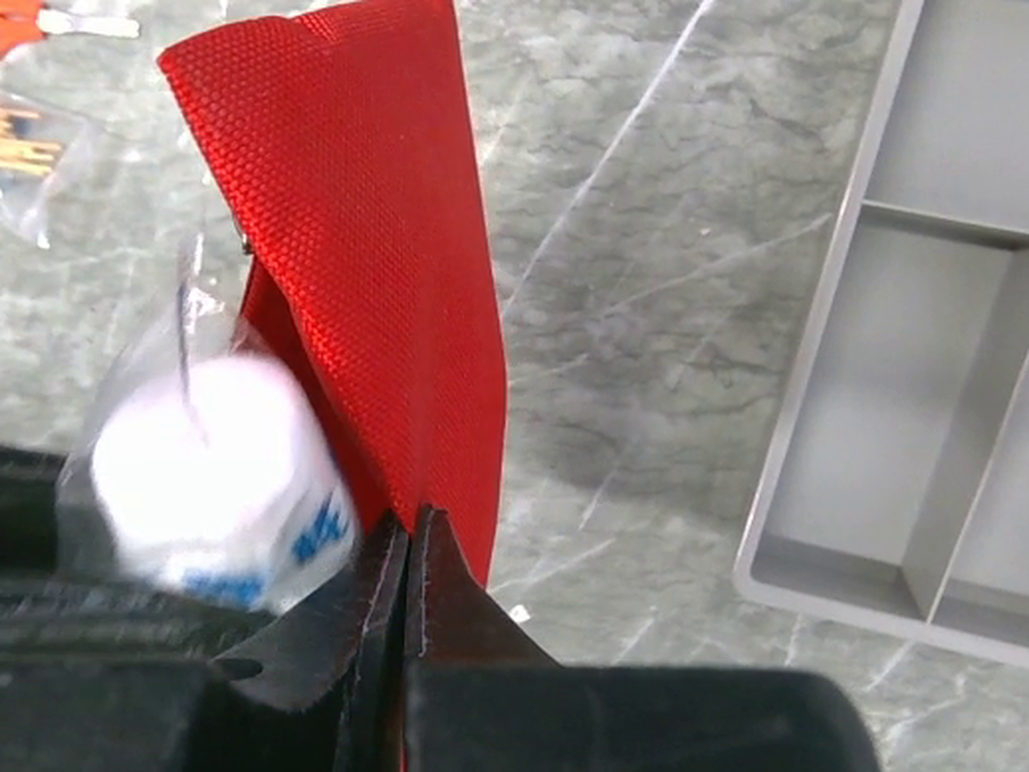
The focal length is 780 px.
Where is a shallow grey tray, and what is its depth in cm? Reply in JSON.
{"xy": [907, 516], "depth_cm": 30.9}
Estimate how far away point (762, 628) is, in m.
0.333
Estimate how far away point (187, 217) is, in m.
0.345
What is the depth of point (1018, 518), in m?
0.302
